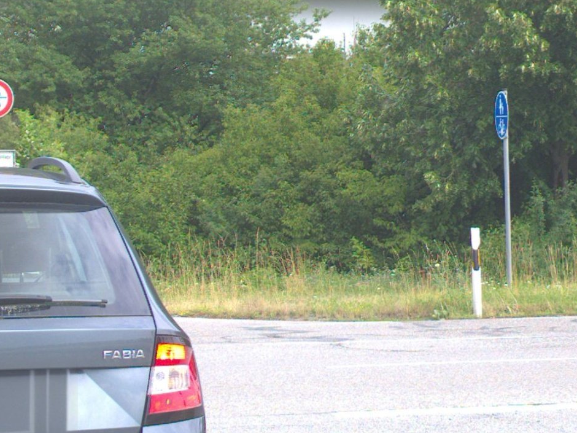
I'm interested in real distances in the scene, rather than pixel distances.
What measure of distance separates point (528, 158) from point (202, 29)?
7682 millimetres

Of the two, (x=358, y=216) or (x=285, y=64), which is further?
(x=285, y=64)

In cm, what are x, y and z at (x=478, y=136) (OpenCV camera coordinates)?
(297, -124, 3281)

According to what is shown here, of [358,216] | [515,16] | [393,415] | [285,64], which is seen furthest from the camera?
[285,64]

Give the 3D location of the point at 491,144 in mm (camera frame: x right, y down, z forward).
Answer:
(3146, -1118, 32475)

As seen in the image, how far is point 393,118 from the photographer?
108 feet

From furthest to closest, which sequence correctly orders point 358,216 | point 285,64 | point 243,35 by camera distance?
point 285,64 > point 243,35 > point 358,216

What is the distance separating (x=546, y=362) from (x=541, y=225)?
15.7 metres

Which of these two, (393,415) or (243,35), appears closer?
(393,415)

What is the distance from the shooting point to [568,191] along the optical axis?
33.4 m

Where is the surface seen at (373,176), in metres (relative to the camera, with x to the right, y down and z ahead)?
(1.36, -0.64, 33.72)

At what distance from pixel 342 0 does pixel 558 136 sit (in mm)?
17609

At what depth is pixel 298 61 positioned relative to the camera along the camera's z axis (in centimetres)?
4110

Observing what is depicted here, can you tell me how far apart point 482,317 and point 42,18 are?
17.9 meters

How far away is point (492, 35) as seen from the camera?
3205cm

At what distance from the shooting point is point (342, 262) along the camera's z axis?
3273cm

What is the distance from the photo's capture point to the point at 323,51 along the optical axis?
134 feet

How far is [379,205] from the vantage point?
34.3 metres

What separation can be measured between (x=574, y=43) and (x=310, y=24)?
9.56m

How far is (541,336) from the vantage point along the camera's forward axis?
19.9 metres

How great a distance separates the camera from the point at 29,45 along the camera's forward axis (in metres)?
38.0

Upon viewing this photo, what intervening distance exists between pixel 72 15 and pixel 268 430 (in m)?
28.3

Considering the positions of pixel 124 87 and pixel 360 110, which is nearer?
pixel 360 110
